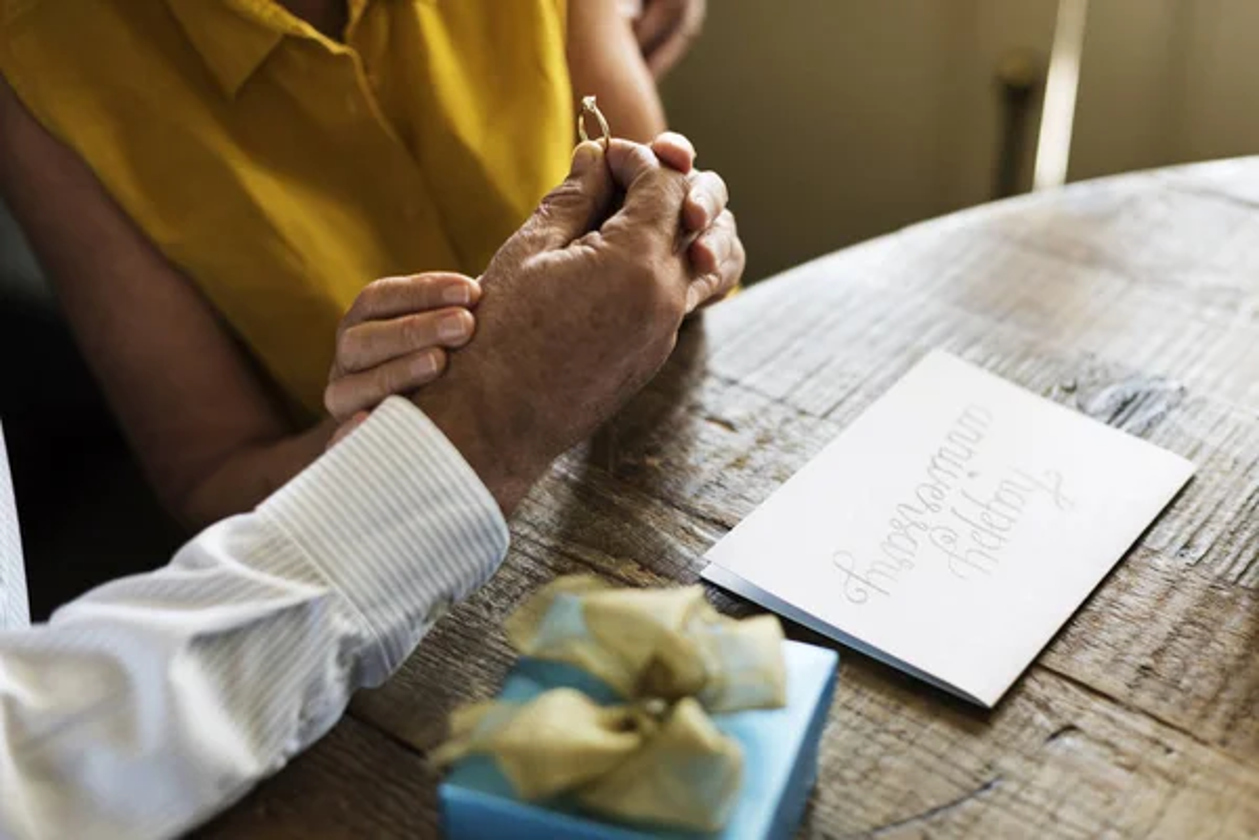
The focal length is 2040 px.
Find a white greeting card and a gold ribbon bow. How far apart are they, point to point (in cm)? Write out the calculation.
White greeting card: pixel (951, 526), depth: about 80.3 cm
Gold ribbon bow: pixel (653, 717), depth: about 64.1 cm
Offset across the image: about 13.0 cm
Depth offset = 80.3 - 64.1 = 16.2 cm
Total distance = sqrt(offset across the image^2 + depth offset^2) = sqrt(13.0^2 + 16.2^2) = 20.8 cm
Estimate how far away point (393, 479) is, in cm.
71.4
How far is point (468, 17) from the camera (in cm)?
99.9
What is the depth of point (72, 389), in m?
1.080
